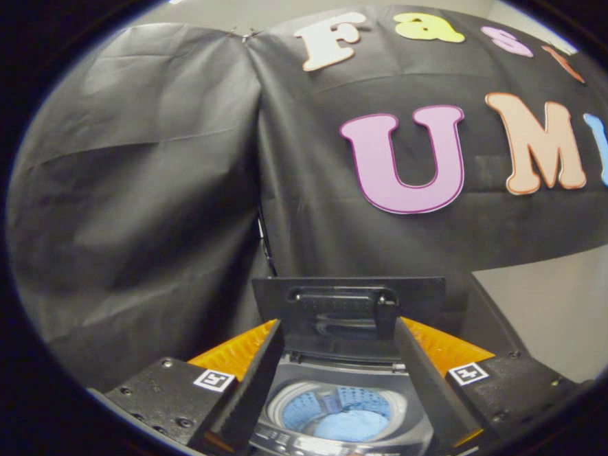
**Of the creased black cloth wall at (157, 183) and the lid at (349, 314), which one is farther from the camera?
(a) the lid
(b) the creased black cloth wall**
b

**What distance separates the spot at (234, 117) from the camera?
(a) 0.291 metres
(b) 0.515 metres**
b

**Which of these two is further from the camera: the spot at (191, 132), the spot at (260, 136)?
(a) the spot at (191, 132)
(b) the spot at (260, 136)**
b

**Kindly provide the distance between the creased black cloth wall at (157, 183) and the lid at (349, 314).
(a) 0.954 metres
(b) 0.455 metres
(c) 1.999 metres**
b

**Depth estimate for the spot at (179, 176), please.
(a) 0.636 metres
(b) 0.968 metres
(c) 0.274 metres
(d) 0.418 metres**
d

